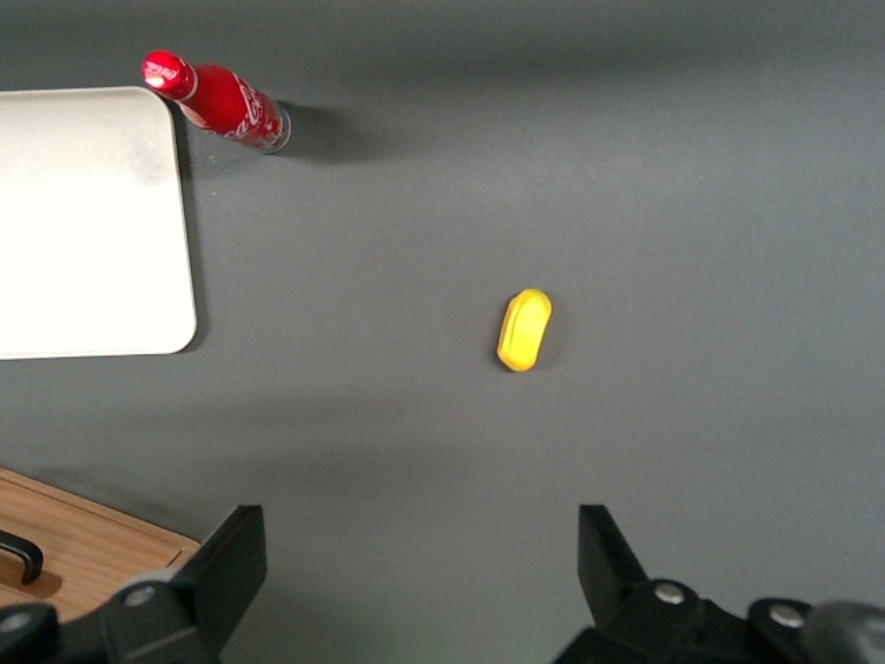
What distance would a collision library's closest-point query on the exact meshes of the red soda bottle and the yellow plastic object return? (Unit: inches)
approx. 10.4 inches
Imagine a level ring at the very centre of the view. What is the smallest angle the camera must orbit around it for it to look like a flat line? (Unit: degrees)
approx. 81 degrees
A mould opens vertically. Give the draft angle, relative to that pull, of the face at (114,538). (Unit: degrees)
approx. 4 degrees
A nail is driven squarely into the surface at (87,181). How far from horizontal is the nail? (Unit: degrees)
approx. 90 degrees
